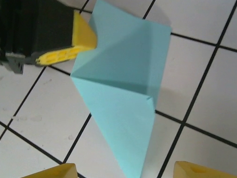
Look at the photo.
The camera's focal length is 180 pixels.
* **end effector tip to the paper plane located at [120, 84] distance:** 131mm
